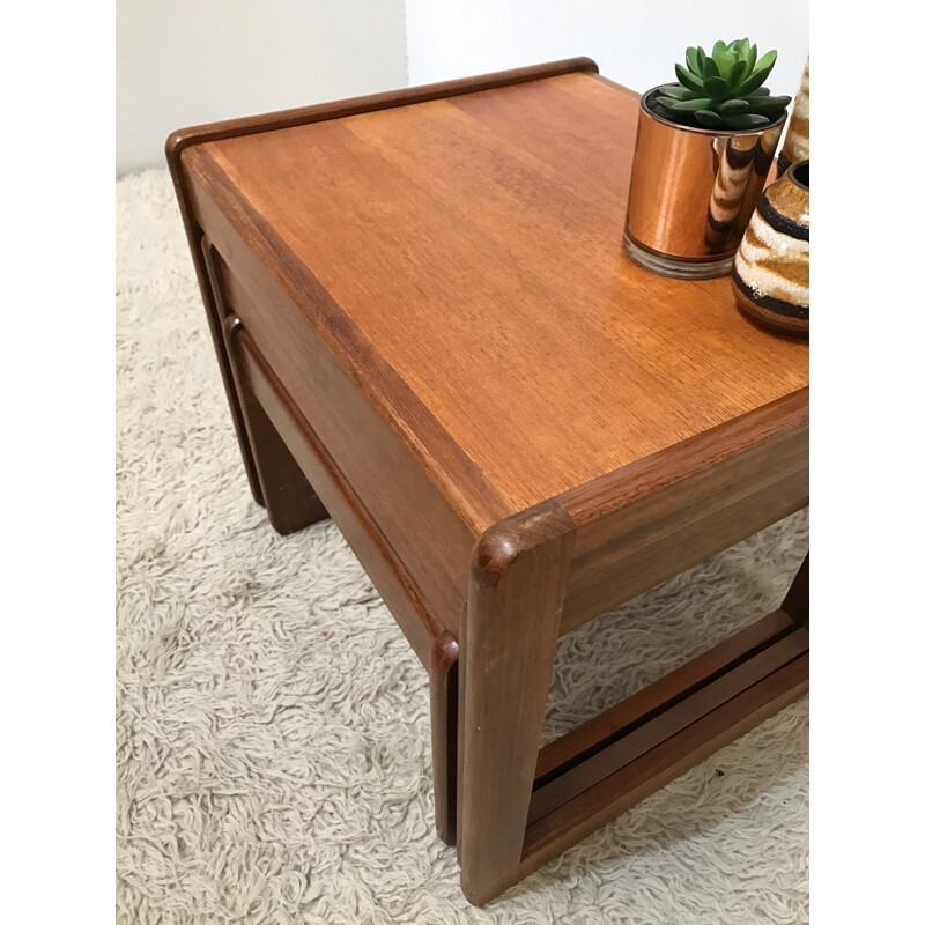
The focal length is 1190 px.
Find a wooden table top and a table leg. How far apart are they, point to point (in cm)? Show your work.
Wooden table top: at (507, 281), depth ~ 91.5 cm
Table leg: at (505, 686), depth ~ 79.0 cm
Offset across the image ~ 28.7 cm
Depth offset = 91.5 - 79.0 = 12.5 cm
Distance = sqrt(offset across the image**2 + depth offset**2) = sqrt(28.7**2 + 12.5**2) = 31.3 cm
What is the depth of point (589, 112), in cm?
116.0
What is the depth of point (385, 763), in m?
1.150
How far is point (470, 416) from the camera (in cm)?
80.0
